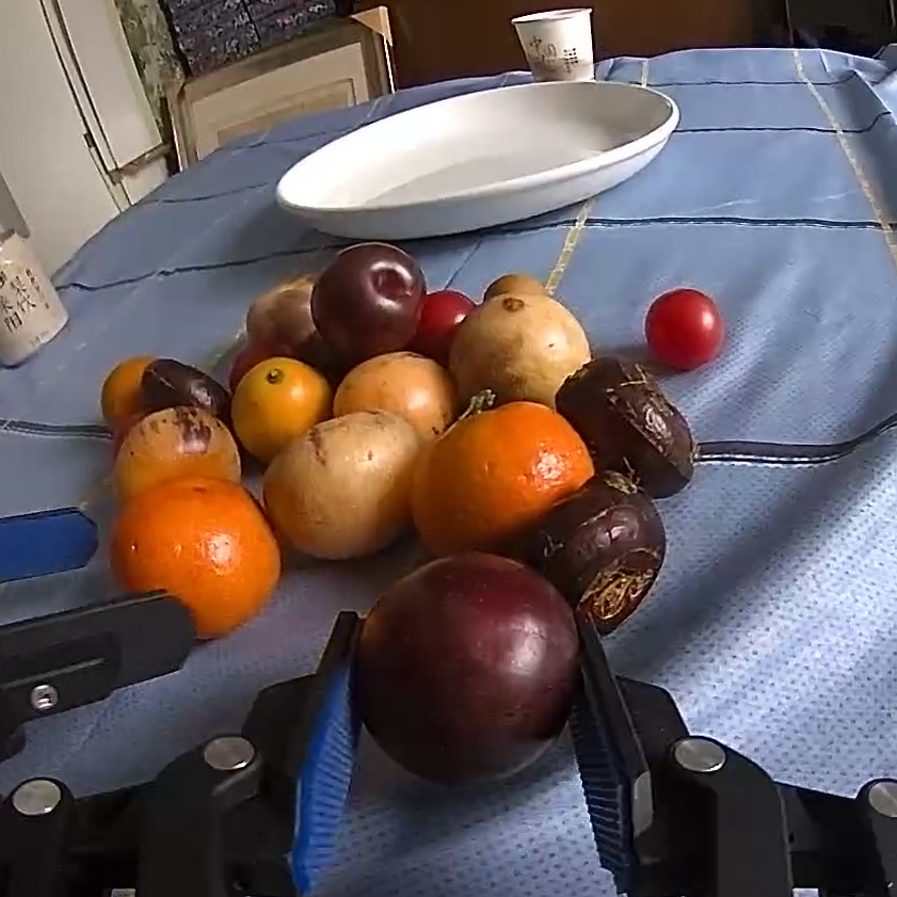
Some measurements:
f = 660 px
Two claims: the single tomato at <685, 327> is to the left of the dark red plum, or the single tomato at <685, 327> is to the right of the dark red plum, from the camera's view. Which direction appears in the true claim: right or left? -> right
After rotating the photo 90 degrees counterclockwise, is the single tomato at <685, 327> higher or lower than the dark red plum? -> higher
